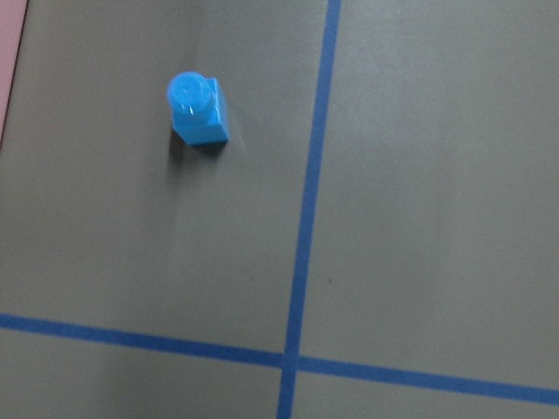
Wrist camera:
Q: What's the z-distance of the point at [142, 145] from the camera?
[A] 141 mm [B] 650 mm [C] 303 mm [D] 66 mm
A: C
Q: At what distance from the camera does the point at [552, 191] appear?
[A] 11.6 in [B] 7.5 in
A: A
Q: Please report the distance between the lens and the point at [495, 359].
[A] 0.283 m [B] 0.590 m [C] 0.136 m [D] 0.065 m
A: A
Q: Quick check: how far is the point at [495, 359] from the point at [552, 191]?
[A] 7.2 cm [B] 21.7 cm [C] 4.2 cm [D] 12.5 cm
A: D
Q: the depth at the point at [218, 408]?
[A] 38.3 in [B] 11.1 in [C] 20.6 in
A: B
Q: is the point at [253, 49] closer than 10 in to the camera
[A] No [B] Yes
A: A
